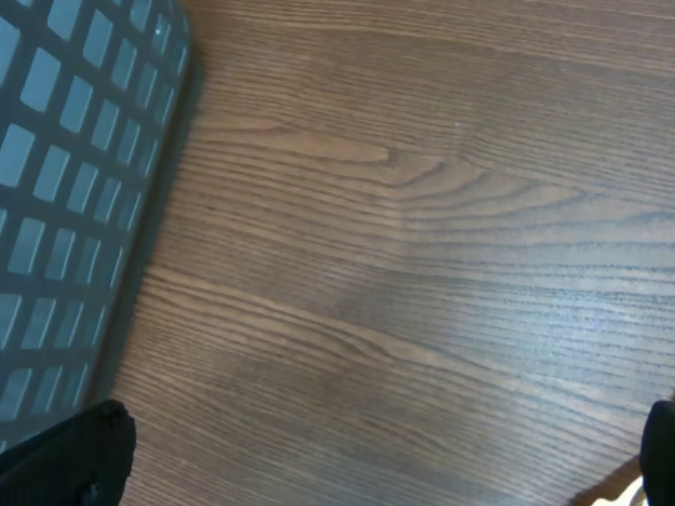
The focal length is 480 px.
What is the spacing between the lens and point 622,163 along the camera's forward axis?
0.972ft

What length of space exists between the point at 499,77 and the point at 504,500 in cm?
27.6

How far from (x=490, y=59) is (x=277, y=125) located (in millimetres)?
160

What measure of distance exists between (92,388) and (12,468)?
0.904ft

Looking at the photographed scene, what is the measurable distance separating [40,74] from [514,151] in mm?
266

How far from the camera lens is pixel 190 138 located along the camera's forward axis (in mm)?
375

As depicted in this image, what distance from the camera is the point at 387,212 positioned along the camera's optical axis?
327 mm

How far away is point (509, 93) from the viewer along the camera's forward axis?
324 millimetres

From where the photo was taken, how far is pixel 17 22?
0.210m

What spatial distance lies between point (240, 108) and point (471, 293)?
21.8 centimetres

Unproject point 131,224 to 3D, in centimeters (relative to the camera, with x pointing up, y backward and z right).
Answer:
(1.8, -31.6, -12.9)

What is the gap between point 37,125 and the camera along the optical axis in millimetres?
230

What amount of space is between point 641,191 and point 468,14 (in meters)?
0.175

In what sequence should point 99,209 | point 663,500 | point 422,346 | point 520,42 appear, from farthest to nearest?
point 520,42
point 422,346
point 99,209
point 663,500

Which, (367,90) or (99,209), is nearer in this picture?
(99,209)

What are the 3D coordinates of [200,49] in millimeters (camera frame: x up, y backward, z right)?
(160, -390, -106)

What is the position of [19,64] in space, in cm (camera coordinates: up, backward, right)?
(8.0, -21.5, -13.3)

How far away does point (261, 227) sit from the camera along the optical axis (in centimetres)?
34.6

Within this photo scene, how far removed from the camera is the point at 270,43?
376 mm

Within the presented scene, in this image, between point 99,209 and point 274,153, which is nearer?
point 99,209

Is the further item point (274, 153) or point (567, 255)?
point (274, 153)

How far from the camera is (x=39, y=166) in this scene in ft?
0.771

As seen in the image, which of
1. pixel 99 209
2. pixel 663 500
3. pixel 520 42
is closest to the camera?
pixel 663 500
